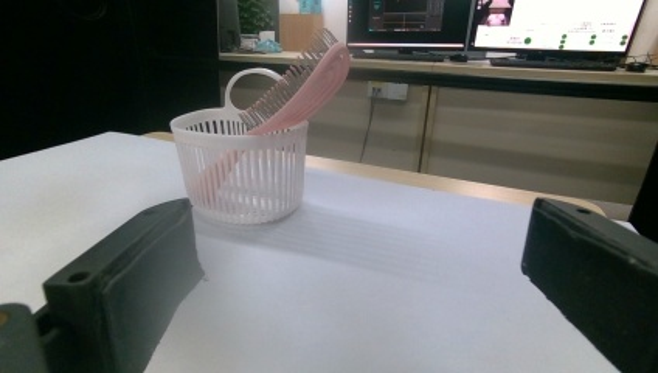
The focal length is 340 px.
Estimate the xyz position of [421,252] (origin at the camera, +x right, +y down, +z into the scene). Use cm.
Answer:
(8.1, 5.8, 29.4)

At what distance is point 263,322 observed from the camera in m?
0.22

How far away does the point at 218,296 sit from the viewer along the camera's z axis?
0.25 metres

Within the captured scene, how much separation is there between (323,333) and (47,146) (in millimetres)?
1538

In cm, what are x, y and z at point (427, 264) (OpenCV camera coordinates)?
(8.2, 6.6, 27.8)

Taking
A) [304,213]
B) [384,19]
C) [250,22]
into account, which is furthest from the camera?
[250,22]

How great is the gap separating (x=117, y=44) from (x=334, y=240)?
1539 mm

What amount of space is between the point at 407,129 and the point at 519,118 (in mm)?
431

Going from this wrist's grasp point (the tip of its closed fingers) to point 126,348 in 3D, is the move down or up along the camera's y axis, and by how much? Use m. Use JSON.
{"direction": "down", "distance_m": 0.022}

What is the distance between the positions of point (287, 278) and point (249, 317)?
1.77 inches

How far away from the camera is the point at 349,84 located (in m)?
1.50

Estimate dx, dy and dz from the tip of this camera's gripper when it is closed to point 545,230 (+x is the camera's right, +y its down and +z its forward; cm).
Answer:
(4.4, 0.4, -3.1)

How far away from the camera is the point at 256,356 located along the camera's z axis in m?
0.20

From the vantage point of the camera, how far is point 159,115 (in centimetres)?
150.6

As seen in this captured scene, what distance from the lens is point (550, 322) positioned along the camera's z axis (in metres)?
0.22

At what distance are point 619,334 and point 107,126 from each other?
178.6cm

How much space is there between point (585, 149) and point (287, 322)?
4.598ft

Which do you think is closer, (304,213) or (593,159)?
(304,213)

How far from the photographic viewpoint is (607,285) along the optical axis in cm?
6.6

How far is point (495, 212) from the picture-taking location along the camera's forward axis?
35.8 cm

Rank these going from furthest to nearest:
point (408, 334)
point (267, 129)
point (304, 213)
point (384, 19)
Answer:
point (384, 19) > point (304, 213) > point (267, 129) > point (408, 334)

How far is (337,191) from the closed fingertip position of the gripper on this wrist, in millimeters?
294

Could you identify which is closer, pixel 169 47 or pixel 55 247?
pixel 55 247

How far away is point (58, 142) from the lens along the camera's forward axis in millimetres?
1321

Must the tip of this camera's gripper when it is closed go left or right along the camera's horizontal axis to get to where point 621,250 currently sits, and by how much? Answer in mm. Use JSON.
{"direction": "right", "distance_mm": 47}

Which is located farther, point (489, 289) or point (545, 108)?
point (545, 108)

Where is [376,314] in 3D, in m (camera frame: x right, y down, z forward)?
(0.033, 0.088, 0.230)
